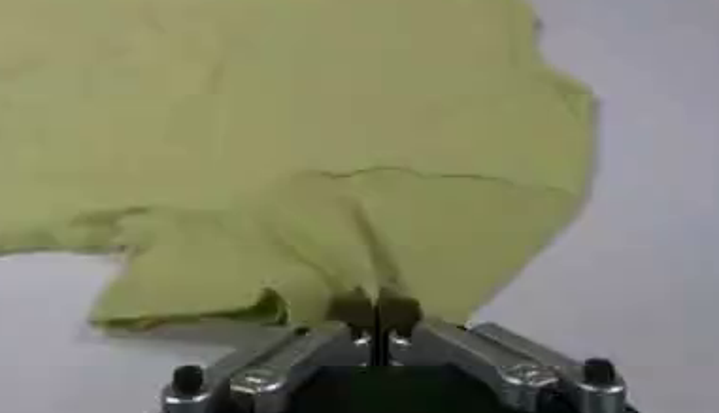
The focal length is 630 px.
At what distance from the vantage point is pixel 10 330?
23.3cm

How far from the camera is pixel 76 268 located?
257mm

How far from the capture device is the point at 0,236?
0.269 metres

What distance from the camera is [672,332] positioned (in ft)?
0.773

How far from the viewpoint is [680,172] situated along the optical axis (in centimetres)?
31.3

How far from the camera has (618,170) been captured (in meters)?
0.315

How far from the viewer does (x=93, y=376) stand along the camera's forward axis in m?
0.219

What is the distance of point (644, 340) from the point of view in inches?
9.19

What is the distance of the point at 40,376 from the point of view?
0.219 metres
